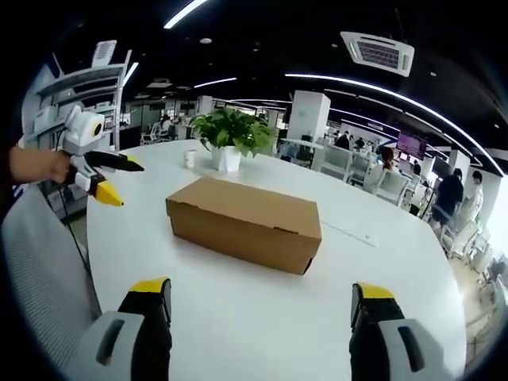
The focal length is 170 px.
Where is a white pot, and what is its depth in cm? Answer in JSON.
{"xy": [226, 158], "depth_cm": 73.2}
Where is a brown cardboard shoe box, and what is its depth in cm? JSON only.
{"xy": [271, 229], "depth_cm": 26.2}
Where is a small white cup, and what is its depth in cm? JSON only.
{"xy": [189, 156], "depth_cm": 74.8}
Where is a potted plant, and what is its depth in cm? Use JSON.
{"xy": [235, 134], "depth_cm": 67.2}
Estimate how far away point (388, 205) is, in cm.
75.7
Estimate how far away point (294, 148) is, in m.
4.566
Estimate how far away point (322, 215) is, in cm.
52.6
